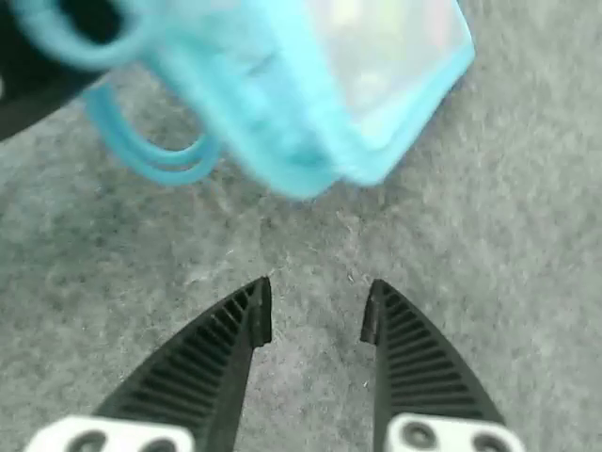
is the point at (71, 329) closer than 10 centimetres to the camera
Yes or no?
No.
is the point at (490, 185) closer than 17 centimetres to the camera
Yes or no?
No.
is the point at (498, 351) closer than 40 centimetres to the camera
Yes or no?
Yes.
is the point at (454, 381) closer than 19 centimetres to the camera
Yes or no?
Yes.
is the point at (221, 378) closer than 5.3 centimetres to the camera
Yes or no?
No.
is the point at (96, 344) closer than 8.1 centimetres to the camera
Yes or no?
No.
